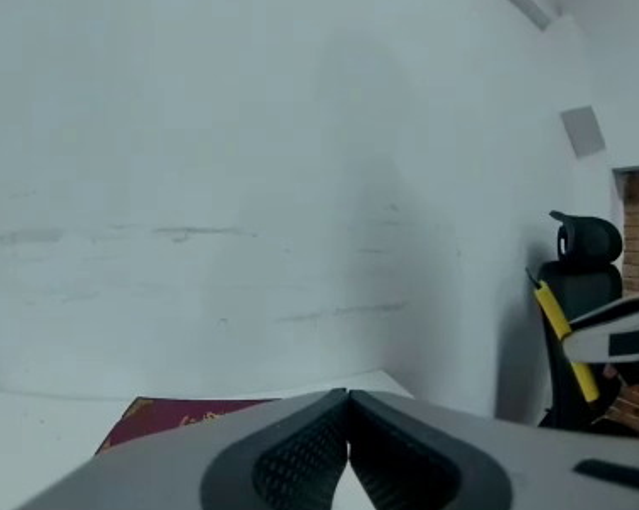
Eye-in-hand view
camera-to-spot at (485, 144) distance	59.1 centimeters
the spot at (460, 339) depth estimate	59.3 centimeters
camera range to the spot at (248, 66)	40.5 centimeters
greater camera distance (the spot at (517, 317), the spot at (158, 146))	the spot at (517, 317)
the spot at (283, 39) or the spot at (463, 400) nearer camera	the spot at (283, 39)
d(the spot at (460, 339), the spot at (463, 400))	21.8 centimeters
